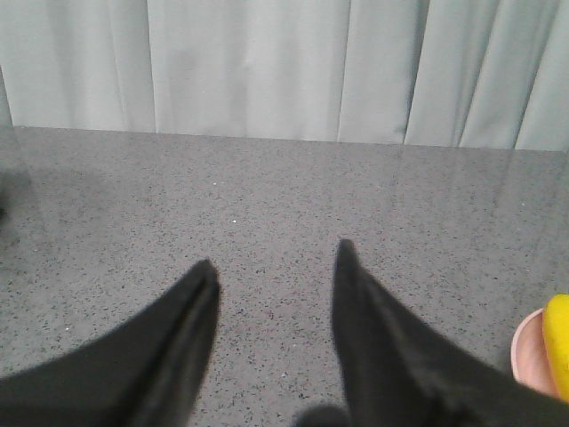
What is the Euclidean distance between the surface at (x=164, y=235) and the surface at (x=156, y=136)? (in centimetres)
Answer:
31.5 centimetres
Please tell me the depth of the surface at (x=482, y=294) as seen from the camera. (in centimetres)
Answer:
42.1 centimetres
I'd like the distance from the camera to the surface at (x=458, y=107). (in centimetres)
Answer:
72.8 centimetres
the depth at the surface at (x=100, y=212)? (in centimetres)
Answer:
53.2 centimetres
